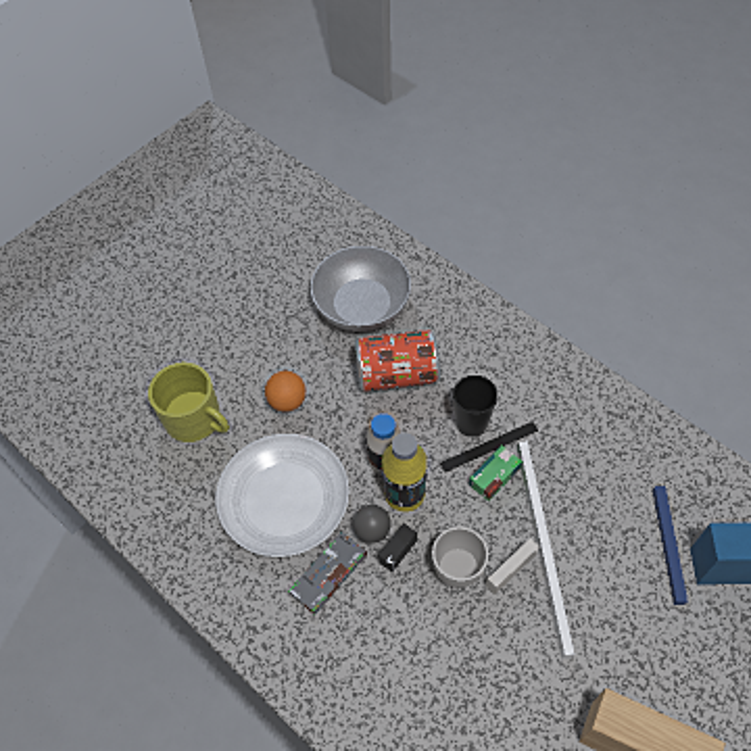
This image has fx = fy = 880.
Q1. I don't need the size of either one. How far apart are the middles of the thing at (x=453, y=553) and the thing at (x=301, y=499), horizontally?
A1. 0.243 m

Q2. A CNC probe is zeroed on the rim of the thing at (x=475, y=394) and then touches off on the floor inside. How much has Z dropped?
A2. 0.075 m

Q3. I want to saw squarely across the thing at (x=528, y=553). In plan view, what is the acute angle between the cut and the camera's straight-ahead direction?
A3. 42 deg

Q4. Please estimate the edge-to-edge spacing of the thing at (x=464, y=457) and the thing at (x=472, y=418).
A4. 0.013 m

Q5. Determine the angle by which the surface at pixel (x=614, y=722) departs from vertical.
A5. 89 deg

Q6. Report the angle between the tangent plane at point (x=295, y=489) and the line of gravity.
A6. 90 deg

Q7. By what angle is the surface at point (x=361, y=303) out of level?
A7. 0 deg

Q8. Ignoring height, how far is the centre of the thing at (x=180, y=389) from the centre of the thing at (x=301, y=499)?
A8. 0.186 m

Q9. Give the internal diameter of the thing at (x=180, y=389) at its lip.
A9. 0.074 m

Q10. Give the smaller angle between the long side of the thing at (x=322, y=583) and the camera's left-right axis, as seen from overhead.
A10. 50 deg

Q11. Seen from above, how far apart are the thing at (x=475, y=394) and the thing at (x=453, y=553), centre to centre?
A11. 0.208 m

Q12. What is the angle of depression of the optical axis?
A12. 58 deg

